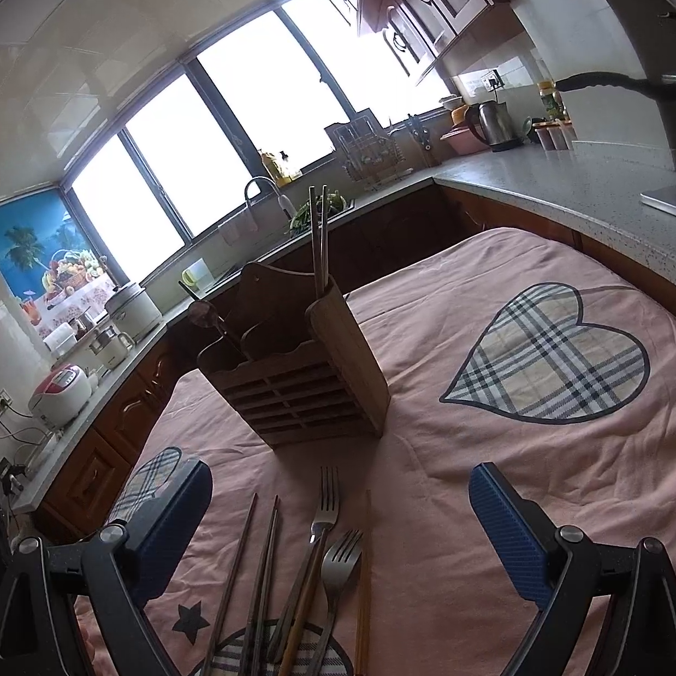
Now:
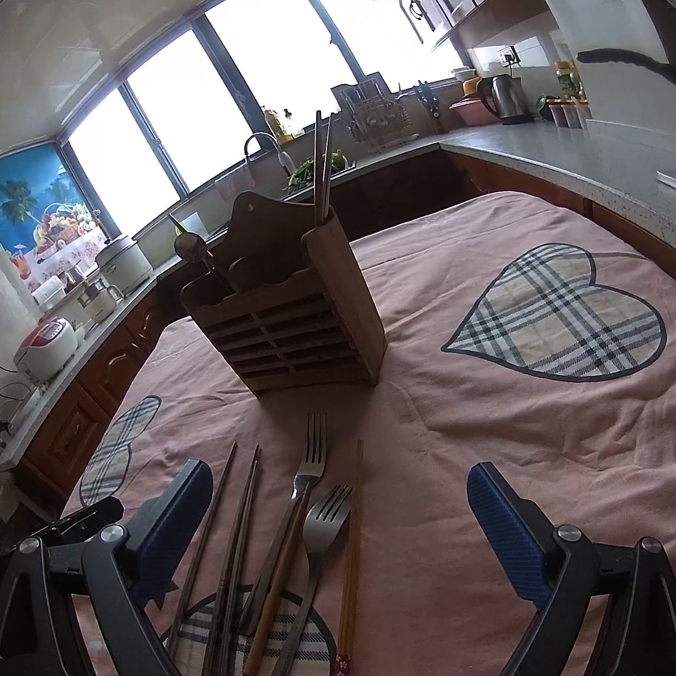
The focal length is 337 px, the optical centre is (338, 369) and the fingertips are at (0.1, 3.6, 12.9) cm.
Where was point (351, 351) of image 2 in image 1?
[357, 409]
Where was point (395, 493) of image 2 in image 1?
[400, 535]
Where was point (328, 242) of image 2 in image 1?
[329, 311]
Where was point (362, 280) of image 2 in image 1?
[363, 340]
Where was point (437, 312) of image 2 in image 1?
[435, 362]
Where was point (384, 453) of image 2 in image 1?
[389, 500]
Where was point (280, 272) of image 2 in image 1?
[288, 342]
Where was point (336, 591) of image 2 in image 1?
[352, 621]
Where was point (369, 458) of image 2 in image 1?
[377, 506]
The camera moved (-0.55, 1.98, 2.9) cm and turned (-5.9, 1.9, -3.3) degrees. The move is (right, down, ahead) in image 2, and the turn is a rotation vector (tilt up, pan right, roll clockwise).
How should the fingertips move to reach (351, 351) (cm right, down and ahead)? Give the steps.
Match in image 1: (357, 409)
Lens distortion: small
Corrected for the turn = (357, 409) rotated by (5.9, -1.9, 3.3) degrees = (344, 375)
Disparity in y = 375 - 351 = 24 px
Pixels from centre = 375 - 369 = 6 px
Depth = (focal length * move down - pixels from centre * move ahead) / disparity = (337 * 1.98 - 6 * 2.9) / 24 = (667.26 - 17.4) / 24 = 649.86 / 24 = 27.1 cm
Right of the camera = (x - centre x) * depth / focal length = (351 - 338) * 27.1 / 337 = 1.0 cm
Down from the camera = (y - centre y) * depth / focal length = (351 - 369) * 27.1 / 337 = -1.4 cm
Offset = (right, down, depth) - fingertips = (1.0, -1.4, 27.1) - (0.1, 3.6, 12.9) = (0.9, -5.0, 14.2) cm
Between the fingers? no
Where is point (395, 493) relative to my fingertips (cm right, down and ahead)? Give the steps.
Match in image 1: (400, 535)
Lens distortion: too large to triangulate
Estimated depth ≈ 19.9 cm
Right of the camera ≈ 3.6 cm
Down from the camera ≈ 7.8 cm
Offset = (right, down, depth) - fingertips = (3.6, 7.8, 19.9) - (0.1, 3.6, 12.9) = (3.5, 4.2, 7.0) cm
Between the fingers? no
